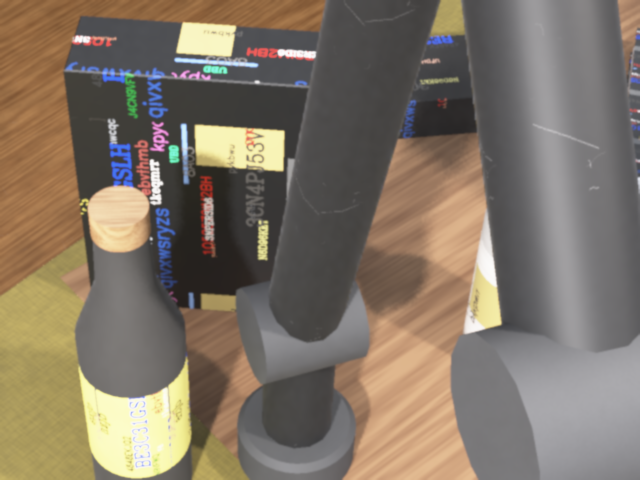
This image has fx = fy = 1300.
Where along the depth axis is the spot at pixel (224, 237), counting from the camera?
[A] 138.6 cm
[B] 52.4 cm
[C] 85.2 cm
[D] 225.3 cm
C
Checking: how far is the box at (191, 141) from my camera right now?
[A] 79.4 cm
[B] 38.4 cm
A
Can you tell how far the spot at pixel (340, 19) is from the camera?
[A] 49.2 cm
[B] 26.8 cm
A
Need the closer of the spot at pixel (86, 408) and the spot at pixel (330, 267) to the camera.
[A] the spot at pixel (330, 267)
[B] the spot at pixel (86, 408)
A
Estimate the camera's range to the bottle at (132, 350).
[A] 24.9 cm
[B] 34.8 cm
[C] 68.4 cm
[D] 48.8 cm
C
Distance from the bottle at (132, 350) to the box at (191, 141)?
[A] 3.9 cm
[B] 16.3 cm
[C] 8.0 cm
[D] 33.1 cm
B
Work out how far the spot at pixel (251, 207) is from the spot at pixel (340, 19).
[A] 34.8 cm
[B] 19.1 cm
[C] 63.5 cm
[D] 115.8 cm
A
Please report the distance between the lens and the spot at pixel (250, 28).
[A] 79.6 cm
[B] 150.8 cm
A
